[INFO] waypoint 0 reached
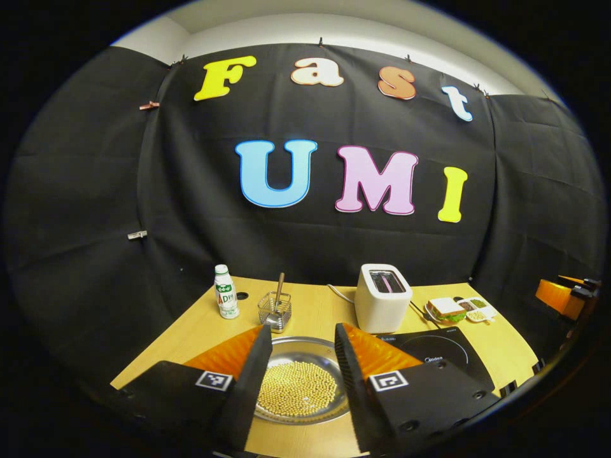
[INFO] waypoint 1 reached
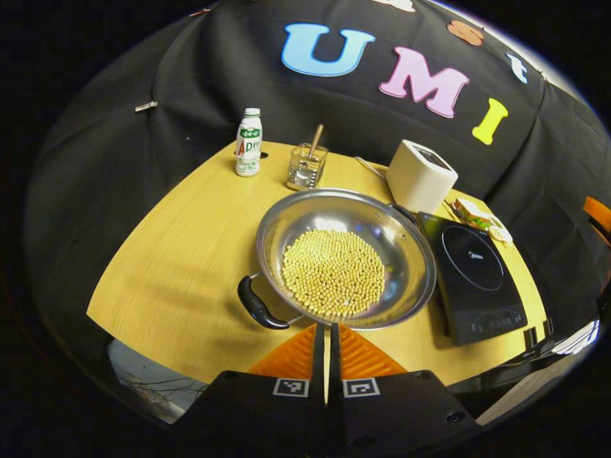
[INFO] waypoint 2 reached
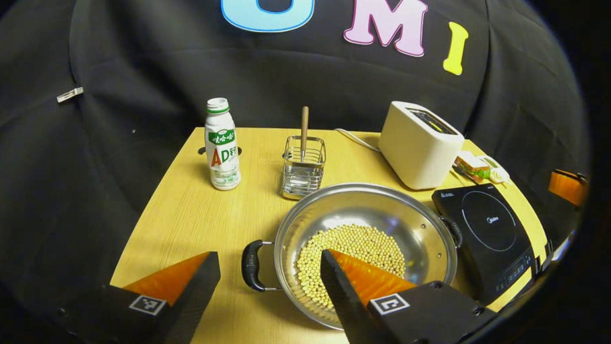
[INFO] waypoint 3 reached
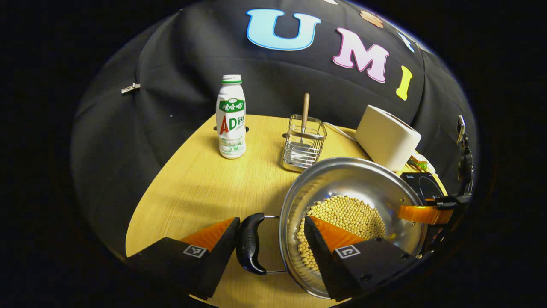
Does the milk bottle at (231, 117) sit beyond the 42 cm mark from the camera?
no
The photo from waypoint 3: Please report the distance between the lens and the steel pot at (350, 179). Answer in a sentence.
That's 23.7 cm.
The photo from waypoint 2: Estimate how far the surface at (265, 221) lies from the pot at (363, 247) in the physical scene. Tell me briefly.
Straight line: 17.3 cm.
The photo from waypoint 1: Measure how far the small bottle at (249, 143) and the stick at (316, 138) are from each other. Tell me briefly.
About 17.2 cm.
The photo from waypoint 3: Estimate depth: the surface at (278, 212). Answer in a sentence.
Its depth is about 20.4 cm.
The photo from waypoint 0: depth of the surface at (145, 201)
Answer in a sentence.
It's 74.1 cm away.
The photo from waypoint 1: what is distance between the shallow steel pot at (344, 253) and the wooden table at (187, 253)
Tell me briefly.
About 26.4 cm, straight-line.
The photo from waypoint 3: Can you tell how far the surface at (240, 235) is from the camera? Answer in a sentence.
The surface at (240, 235) sits about 10.9 cm away.
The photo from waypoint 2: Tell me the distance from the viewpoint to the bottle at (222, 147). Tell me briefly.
Around 34.0 cm.
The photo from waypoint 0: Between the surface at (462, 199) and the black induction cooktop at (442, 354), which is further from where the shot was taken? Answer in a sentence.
The surface at (462, 199), it's more distant.
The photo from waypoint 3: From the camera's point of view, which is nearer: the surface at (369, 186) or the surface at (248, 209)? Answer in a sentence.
That's the surface at (248, 209).
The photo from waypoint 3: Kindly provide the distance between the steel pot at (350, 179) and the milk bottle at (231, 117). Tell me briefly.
About 25.8 cm, straight-line.
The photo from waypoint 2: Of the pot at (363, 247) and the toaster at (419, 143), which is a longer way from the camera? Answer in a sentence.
The toaster sits farther back.
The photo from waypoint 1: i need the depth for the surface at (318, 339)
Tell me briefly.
About 11.4 cm.
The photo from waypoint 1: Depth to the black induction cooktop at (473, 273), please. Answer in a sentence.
The black induction cooktop at (473, 273) sits about 29.2 cm away.
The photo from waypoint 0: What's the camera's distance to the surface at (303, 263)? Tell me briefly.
About 90.1 cm.
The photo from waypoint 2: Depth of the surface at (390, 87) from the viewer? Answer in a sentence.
I'd say 72.6 cm.
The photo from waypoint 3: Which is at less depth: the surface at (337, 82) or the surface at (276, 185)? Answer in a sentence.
The closer one is the surface at (276, 185).
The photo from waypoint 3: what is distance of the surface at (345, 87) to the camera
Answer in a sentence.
It's 52.9 cm away.
